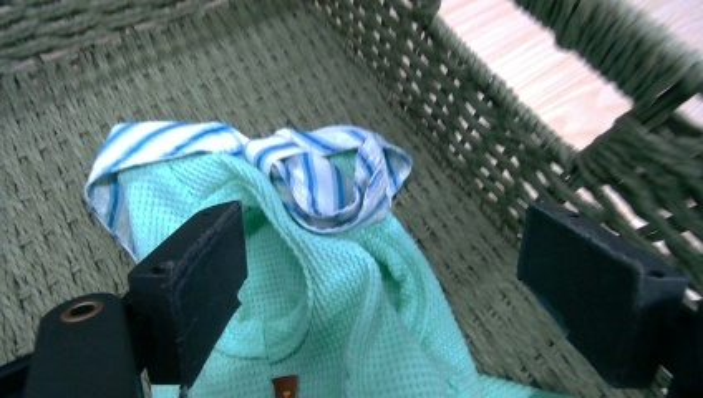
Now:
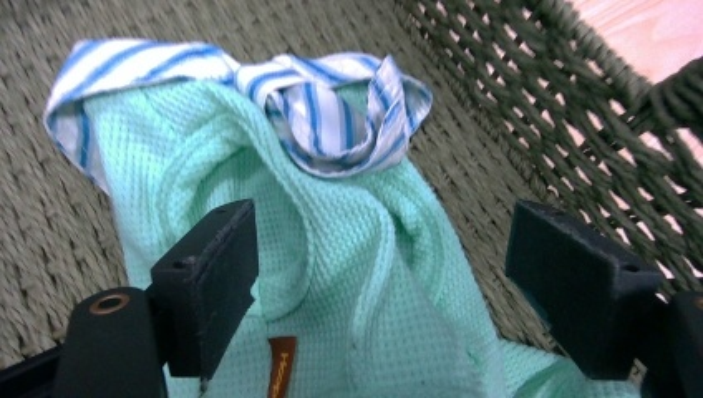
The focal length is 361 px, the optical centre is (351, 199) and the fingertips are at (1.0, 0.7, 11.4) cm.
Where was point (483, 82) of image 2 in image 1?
[454, 146]
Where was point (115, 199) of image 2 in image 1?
[139, 255]
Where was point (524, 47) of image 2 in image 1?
[482, 120]
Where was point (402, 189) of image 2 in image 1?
[388, 241]
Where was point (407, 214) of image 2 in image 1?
[393, 263]
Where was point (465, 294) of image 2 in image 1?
[446, 332]
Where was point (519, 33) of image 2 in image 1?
[477, 110]
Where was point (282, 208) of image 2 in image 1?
[284, 259]
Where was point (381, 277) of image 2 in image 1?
[369, 316]
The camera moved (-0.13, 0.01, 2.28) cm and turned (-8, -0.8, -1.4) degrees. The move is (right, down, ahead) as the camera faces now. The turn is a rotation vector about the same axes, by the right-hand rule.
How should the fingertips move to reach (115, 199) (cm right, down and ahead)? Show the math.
Same point in image 1: (139, 255)
Lens distortion: small
With the camera's turn undone = (139, 255) rotated by (8, 0.8, 1.4) degrees = (147, 199)
Parallax in x = 147 - 115 = 32 px
Pixels from centre = 147 - 351 = -204 px
Depth = (focal length * move right - pixels from centre * move ahead) / parallax = (361 * (-0.13) - (-204) * 2.28) / 32 = (-46.93 - (-465.12)) / 32 = 418.19 / 32 = 13.1 cm
Right of the camera = (x - centre x) * depth / focal length = (115 - 351) * 13.1 / 361 = -8.6 cm
Down from the camera = (y - centre y) * depth / focal length = (199 - 199) * 13.1 / 361 = 0.0 cm
From the fingertips = (right, down, depth) - fingertips = (-8.6, 0.0, 13.1) - (1.0, 0.7, 11.4) = (-9.6, -0.7, 1.7) cm
Between the fingers? no
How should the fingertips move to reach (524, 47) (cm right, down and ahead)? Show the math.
Same point in image 1: (482, 120)
Lens distortion: small
With the camera's turn undone = (482, 120) rotated by (8, 0.8, 1.4) degrees = (496, 68)
Parallax in x = 496 - 524 = -28 px
Pixels from centre = 496 - 351 = 145 px
Depth = (focal length * move right - pixels from centre * move ahead) / parallax = (361 * (-0.13) - 145 * 2.28) / (-28) = (-46.93 - 330.6) / (-28) = -377.53 / (-28) = 13.5 cm
Right of the camera = (x - centre x) * depth / focal length = (524 - 351) * 13.5 / 361 = 6.5 cm
Down from the camera = (y - centre y) * depth / focal length = (47 - 199) * 13.5 / 361 = -5.7 cm
From the fingertips = (right, down, depth) - fingertips = (6.5, -5.7, 13.5) - (1.0, 0.7, 11.4) = (5.5, -6.4, 2.1) cm
Between the fingers? no
